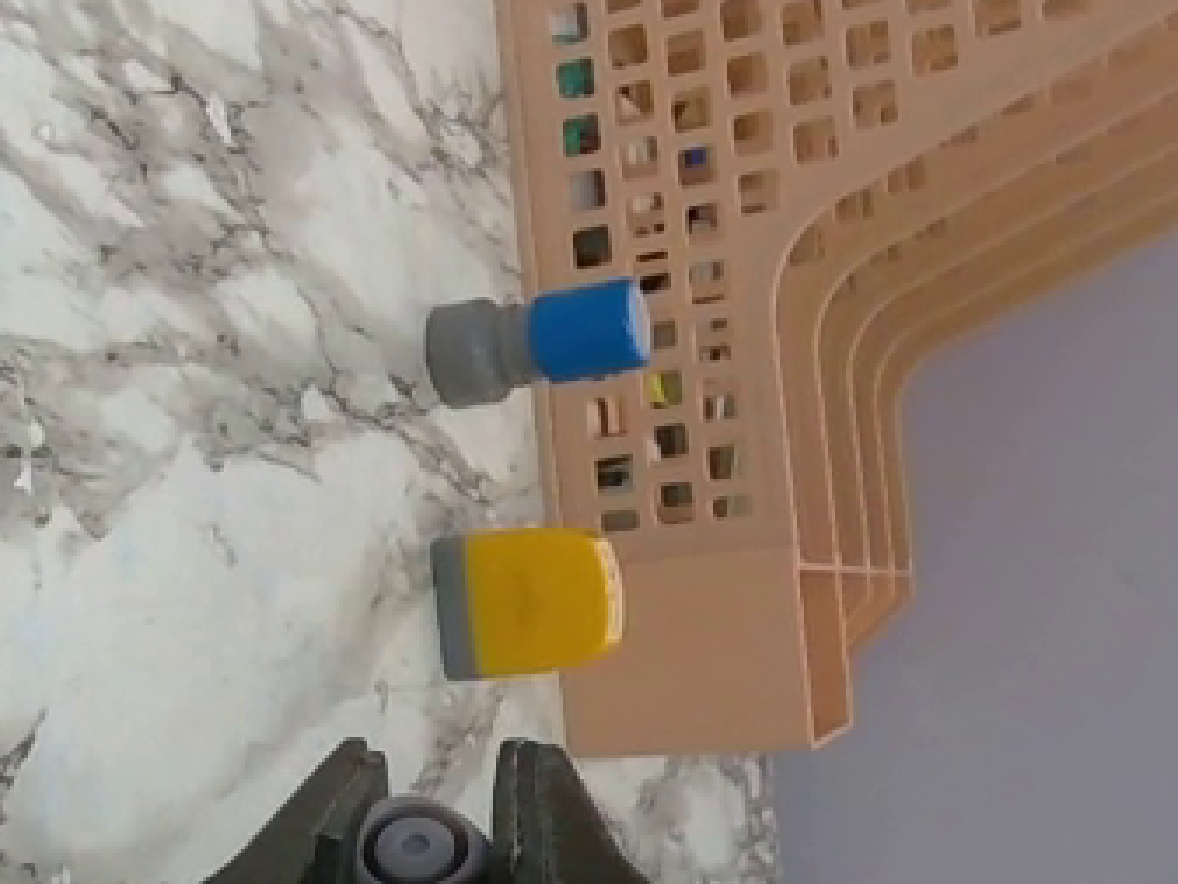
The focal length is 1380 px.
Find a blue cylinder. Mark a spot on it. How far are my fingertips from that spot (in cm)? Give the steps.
Where the fingertips would meet: at (442, 772), depth ≈ 14.9 cm
Blue cylinder: at (585, 330), depth ≈ 40.3 cm
Ahead = object depth - fingertip depth = 40.3 - 14.9 = 25.4 cm
Right of the fingertips ≈ 3.0 cm
Down from the fingertips ≈ -9.8 cm
Total distance = sqrt(ahead^2 + right^2 + down^2) = sqrt(25.4^2 + 3.0^2 + (-9.8)^2) = 27.4 cm
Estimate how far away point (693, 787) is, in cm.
64.4
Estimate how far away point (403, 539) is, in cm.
39.4
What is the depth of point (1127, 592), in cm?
73.9
